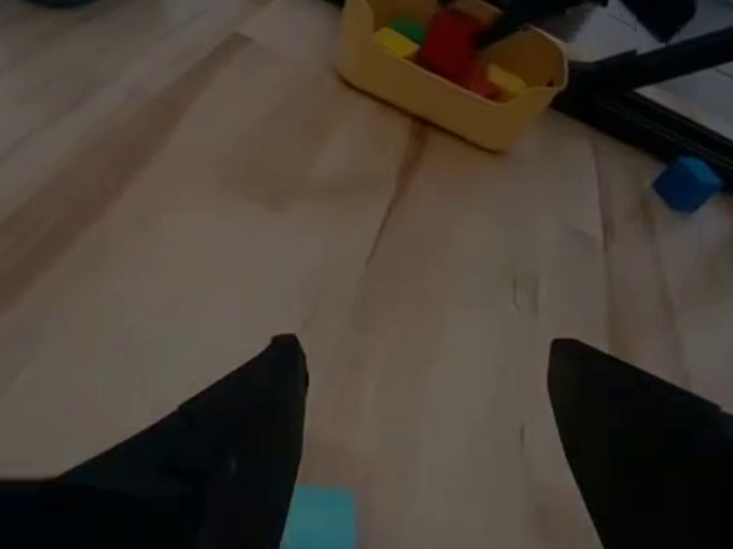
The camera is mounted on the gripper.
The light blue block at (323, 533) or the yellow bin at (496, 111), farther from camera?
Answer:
The yellow bin
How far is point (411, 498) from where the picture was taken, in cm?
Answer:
About 20.3 centimetres
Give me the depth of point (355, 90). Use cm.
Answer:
About 38.7 centimetres
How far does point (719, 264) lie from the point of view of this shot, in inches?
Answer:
About 15.7 inches
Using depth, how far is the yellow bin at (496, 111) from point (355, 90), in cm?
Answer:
About 9.5 centimetres
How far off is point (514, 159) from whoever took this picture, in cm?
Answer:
About 39.8 centimetres
